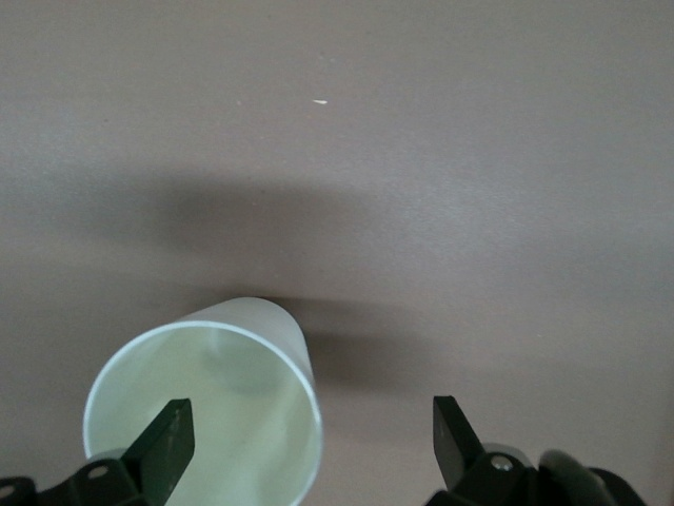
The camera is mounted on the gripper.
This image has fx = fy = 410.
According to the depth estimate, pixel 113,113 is 19.4 centimetres from the camera.
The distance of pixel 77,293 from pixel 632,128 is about 28.9 centimetres.
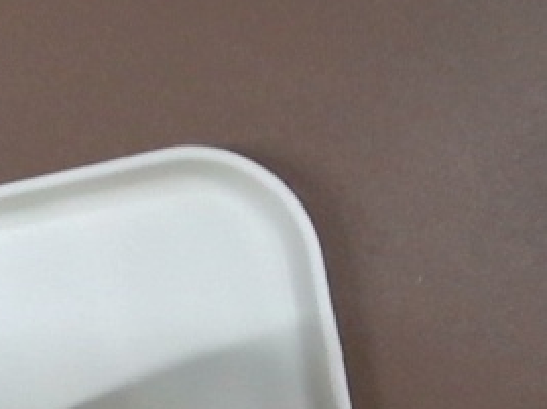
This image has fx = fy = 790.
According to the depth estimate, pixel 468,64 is 20.8 centimetres from the camera.
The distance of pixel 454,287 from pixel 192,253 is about 6.7 centimetres.
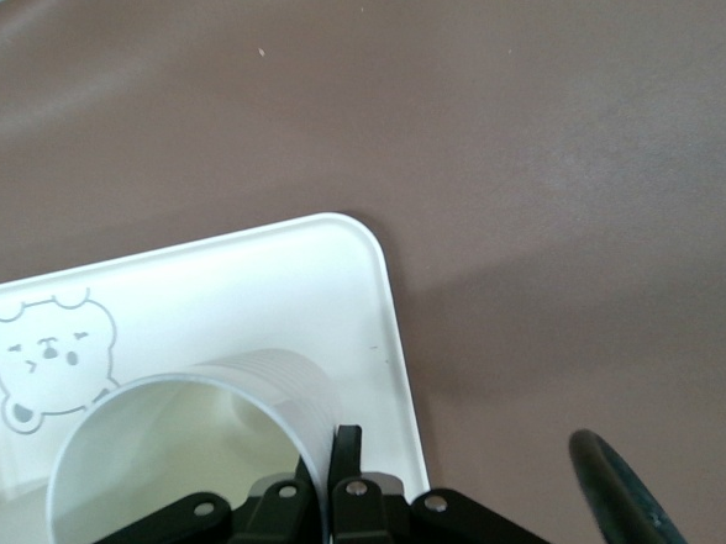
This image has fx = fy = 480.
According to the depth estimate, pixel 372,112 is 28.3 centimetres from the camera.
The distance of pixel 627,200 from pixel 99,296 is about 33.1 centimetres.
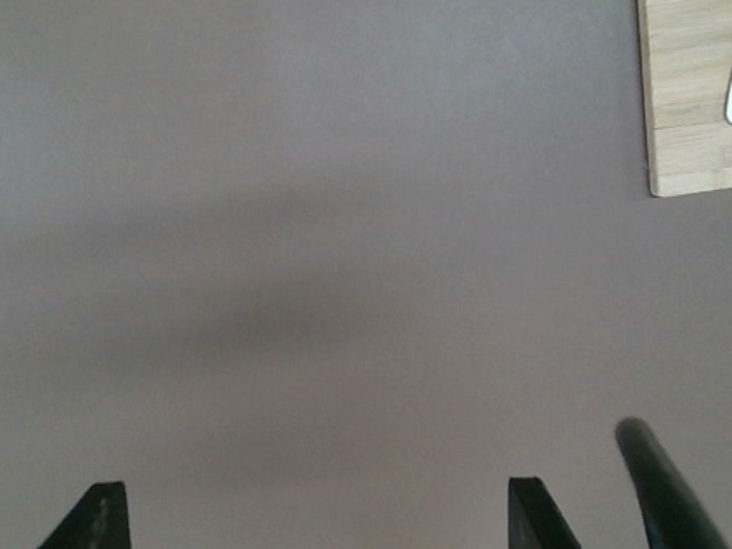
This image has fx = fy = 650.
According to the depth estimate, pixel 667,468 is 15.5 centimetres from the camera.
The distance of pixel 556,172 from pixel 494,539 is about 34.4 centimetres.
